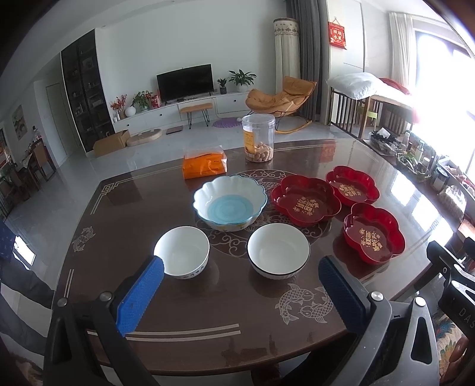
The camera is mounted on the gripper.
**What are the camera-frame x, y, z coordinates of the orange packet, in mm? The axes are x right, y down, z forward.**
(-112, -121, 576)

